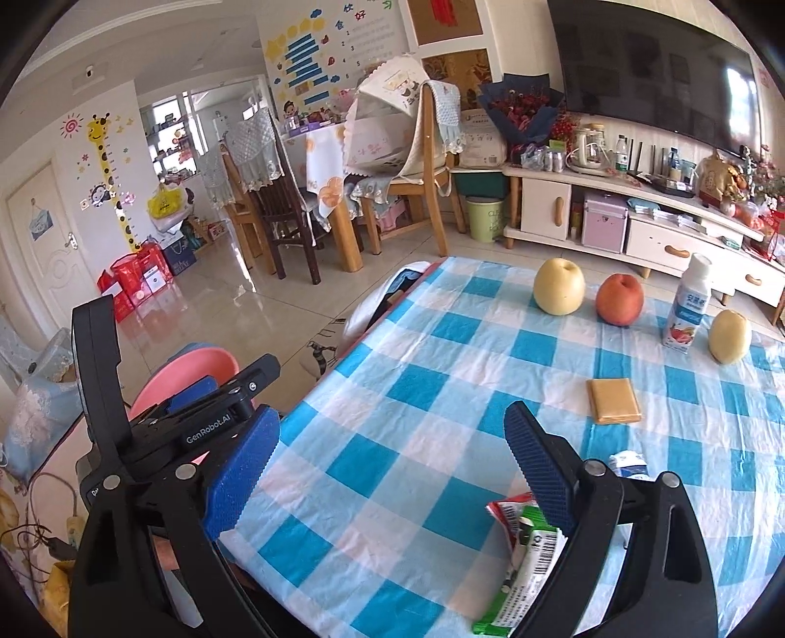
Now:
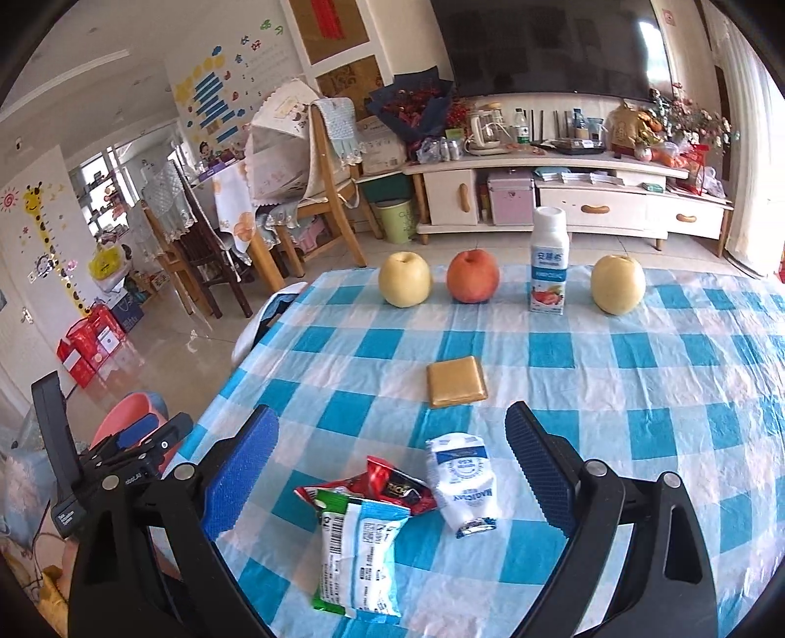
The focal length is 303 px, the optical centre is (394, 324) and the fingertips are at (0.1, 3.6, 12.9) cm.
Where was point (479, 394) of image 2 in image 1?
[636, 416]
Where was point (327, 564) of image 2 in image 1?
[524, 586]
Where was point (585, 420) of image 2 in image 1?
[706, 451]
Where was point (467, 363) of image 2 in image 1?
[624, 385]
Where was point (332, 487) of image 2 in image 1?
[524, 501]
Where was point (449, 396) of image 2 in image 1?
[613, 414]
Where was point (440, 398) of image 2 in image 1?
[605, 415]
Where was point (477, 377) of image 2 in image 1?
[633, 400]
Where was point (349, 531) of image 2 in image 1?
[559, 550]
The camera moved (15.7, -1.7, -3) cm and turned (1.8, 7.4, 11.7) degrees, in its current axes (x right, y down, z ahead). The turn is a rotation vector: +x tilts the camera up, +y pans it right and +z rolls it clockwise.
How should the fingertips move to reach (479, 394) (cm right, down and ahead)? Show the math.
Match in image 1: (636, 416)
Lens distortion: too large to triangulate
Estimated depth ~ 29.6 cm
Right of the camera ~ 8.7 cm
Down from the camera ~ 7.1 cm
From the fingertips = (right, down, depth) - fingertips = (8.7, 7.1, 29.6) - (0.1, 3.6, 12.9) = (8.6, 3.5, 16.7) cm
Between the fingers? no
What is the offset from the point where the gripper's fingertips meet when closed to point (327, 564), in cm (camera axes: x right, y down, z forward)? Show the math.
Match in image 1: (524, 586)
Lens distortion: too large to triangulate
Estimated depth ~ 17.1 cm
Right of the camera ~ -5.1 cm
Down from the camera ~ 18.0 cm
From the fingertips = (right, down, depth) - fingertips = (-5.1, 18.0, 17.1) - (0.1, 3.6, 12.9) = (-5.2, 14.4, 4.2) cm
Between the fingers? no
